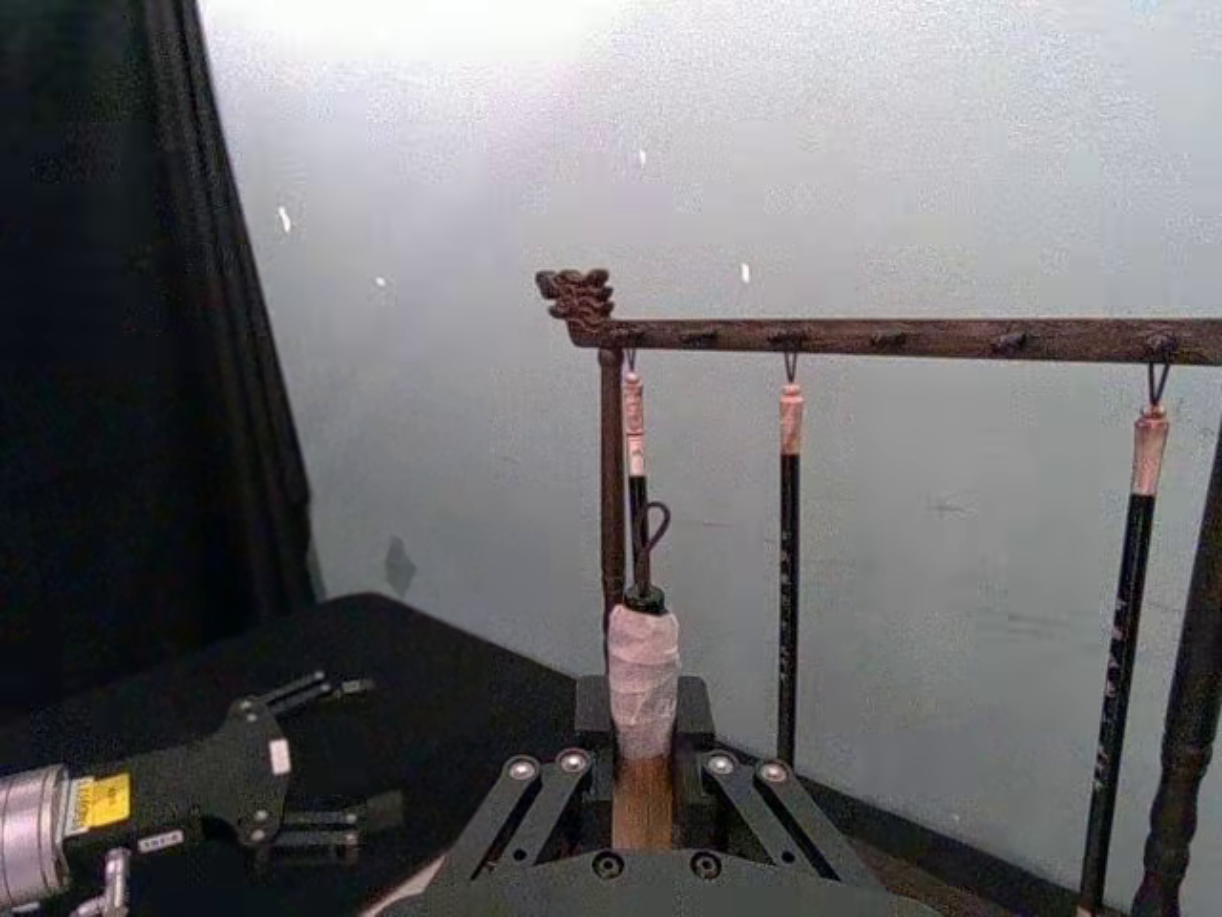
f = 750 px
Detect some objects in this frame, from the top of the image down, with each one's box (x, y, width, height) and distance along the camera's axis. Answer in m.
black curtain: [0, 0, 311, 718]; 0.889 m
dark wooden brush rack: [537, 269, 685, 648]; 0.377 m

